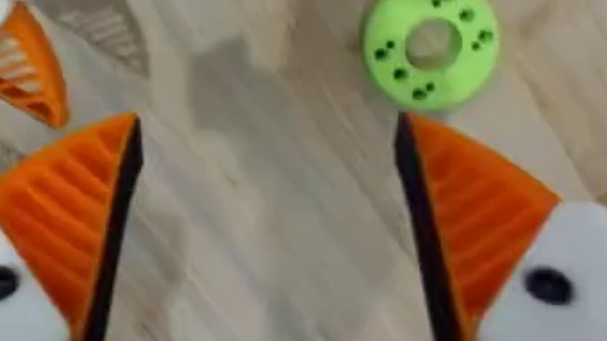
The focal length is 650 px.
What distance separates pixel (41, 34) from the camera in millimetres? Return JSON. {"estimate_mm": 281}
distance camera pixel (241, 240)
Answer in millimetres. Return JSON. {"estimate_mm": 490}
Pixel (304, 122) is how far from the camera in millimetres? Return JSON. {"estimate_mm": 465}
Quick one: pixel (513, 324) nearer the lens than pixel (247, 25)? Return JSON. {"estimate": true}
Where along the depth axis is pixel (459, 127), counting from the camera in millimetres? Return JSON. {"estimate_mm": 472}
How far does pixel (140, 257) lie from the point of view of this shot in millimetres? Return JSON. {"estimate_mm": 491}
